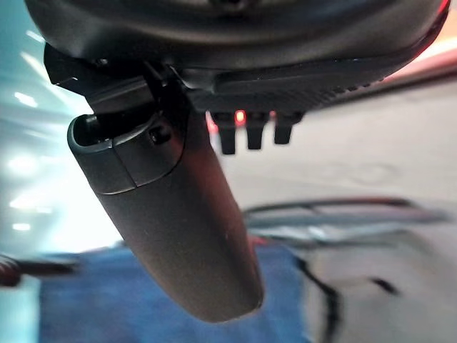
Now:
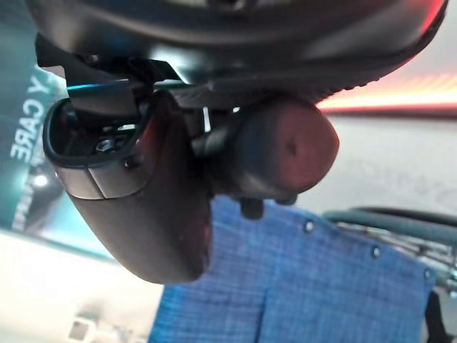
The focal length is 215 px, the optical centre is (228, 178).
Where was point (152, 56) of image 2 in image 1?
on the gripper
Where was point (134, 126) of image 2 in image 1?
moved
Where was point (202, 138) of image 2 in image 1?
moved
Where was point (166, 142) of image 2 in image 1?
on the gripper
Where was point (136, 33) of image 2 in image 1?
on the gripper
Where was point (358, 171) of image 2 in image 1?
[260, 177]
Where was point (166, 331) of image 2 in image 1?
out of view
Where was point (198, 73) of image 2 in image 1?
on the gripper
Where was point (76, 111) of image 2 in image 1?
on the gripper
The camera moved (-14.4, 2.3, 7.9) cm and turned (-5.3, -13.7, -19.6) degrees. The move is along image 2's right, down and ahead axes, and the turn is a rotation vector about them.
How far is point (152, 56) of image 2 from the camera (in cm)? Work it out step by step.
In image 1: it moves with the camera, so can't triangulate
Estimated depth: about 4.9 cm
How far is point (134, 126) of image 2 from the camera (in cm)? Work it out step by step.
In image 1: it moved, so can't triangulate
Estimated depth: about 5.6 cm
